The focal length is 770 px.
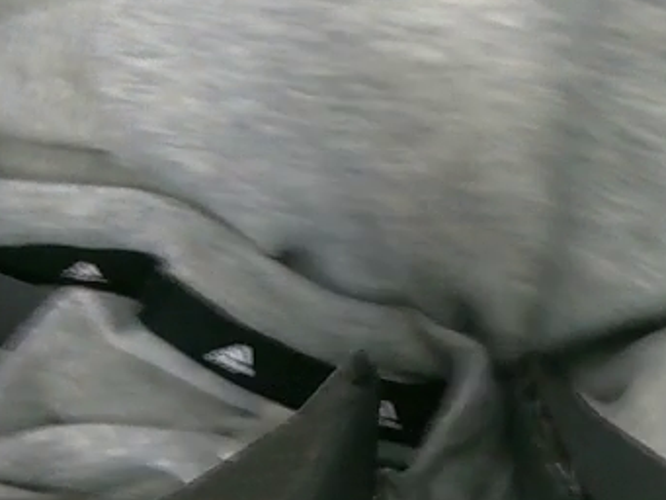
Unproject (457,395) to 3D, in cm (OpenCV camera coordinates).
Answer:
(2.3, 2.7, 14.2)

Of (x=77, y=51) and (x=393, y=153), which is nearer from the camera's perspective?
(x=393, y=153)

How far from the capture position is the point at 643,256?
13.1cm

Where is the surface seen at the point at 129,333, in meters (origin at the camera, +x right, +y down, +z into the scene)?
(-0.043, 0.018, 0.175)

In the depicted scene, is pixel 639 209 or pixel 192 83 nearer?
pixel 639 209

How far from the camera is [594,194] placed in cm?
13.6

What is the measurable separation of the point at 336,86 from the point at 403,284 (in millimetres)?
41

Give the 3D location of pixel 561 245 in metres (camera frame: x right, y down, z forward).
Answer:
(0.043, -0.001, 0.139)

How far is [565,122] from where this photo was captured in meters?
0.138

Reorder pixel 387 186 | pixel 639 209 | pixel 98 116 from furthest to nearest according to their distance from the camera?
pixel 98 116 → pixel 387 186 → pixel 639 209

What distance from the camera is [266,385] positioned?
6.40 inches

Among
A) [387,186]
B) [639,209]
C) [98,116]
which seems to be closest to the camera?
[639,209]

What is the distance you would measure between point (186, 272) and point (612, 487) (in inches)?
4.29

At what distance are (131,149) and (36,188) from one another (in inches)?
0.96

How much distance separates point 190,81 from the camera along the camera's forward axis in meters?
0.164

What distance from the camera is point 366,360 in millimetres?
138

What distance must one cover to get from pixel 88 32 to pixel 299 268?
0.069 m

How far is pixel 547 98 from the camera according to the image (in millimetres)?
138

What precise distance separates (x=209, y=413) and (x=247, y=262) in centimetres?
3.4

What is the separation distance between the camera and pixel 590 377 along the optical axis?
0.137 metres

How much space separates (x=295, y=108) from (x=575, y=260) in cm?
6.2

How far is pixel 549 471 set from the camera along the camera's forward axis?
8.7cm

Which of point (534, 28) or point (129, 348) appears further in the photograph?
point (129, 348)
